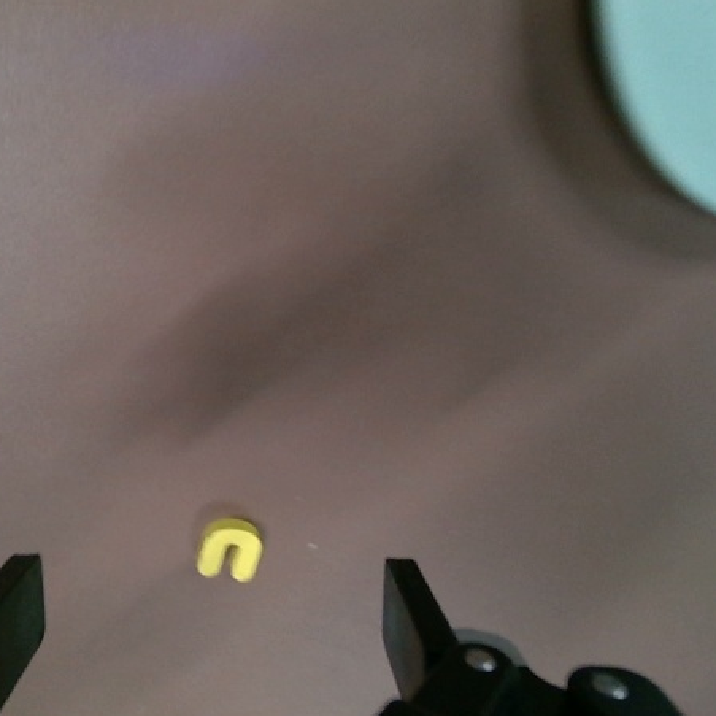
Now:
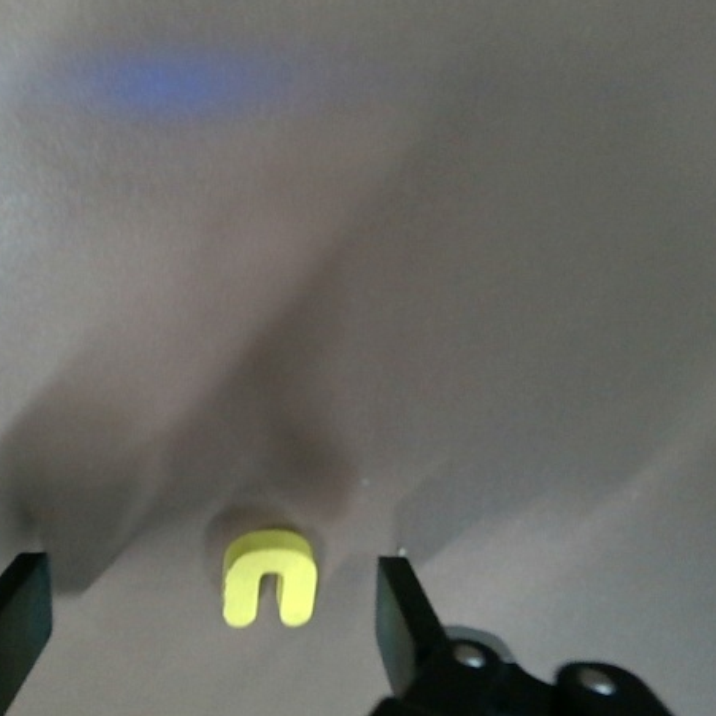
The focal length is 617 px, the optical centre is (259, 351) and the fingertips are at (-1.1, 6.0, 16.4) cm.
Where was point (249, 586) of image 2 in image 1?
[218, 551]
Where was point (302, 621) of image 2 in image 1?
[246, 579]
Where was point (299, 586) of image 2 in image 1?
[248, 555]
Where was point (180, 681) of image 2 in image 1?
[159, 609]
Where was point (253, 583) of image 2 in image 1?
[221, 549]
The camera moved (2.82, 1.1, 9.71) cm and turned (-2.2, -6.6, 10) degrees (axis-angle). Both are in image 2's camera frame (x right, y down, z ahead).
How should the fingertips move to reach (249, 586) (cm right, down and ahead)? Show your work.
In image 1: (218, 551)
Lens distortion: small
With the camera's turn undone = (218, 551) rotated by (2.2, 6.6, -10) degrees = (322, 523)
Disparity in x = 322 - 249 = 73 px
Pixels from centre = 322 - 259 = 63 px
Depth = (focal length * move right - pixels from centre * move ahead) / disparity = (617 * 2.82 - 63 * 9.71) / 73 = (1739.94 - 611.73) / 73 = 1128.21 / 73 = 15.5 cm
Right of the camera = (x - centre x) * depth / focal length = (249 - 259) * 15.5 / 617 = -0.3 cm
Down from the camera = (y - centre y) * depth / focal length = (586 - 351) * 15.5 / 617 = 5.9 cm
From the fingertips = (right, down, depth) - fingertips = (-0.3, 5.9, 15.5) - (-1.1, 6.0, 16.4) = (0.8, -0.1, -0.9) cm
Between the fingers? yes
